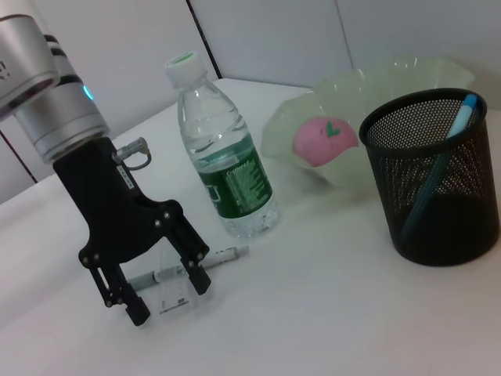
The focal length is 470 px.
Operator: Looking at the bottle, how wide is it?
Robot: 0.059 m.
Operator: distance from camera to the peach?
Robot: 0.474 m.
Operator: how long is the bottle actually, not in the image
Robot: 0.179 m.
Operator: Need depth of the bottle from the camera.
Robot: 0.422 m.
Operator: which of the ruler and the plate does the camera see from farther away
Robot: The plate.
